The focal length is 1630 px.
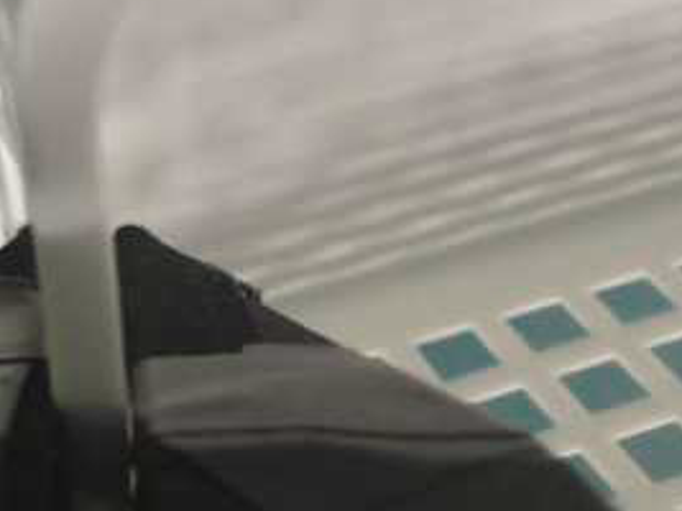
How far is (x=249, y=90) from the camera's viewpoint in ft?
0.793

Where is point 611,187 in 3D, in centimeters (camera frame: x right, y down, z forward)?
(4.5, -1.1, 27.8)

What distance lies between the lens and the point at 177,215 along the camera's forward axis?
0.823 feet

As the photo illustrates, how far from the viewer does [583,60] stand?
0.265 metres

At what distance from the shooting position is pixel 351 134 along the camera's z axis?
25.5 centimetres

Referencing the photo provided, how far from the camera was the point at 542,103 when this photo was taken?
266 millimetres

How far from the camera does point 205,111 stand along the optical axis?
0.789ft

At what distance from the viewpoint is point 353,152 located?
25.7cm

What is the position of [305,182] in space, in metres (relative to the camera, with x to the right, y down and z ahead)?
(-0.006, -0.012, 0.257)

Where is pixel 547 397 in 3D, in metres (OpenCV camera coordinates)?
(0.031, 0.021, 0.251)

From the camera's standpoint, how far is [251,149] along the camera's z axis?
24.9 centimetres

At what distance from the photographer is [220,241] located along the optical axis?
0.845 feet
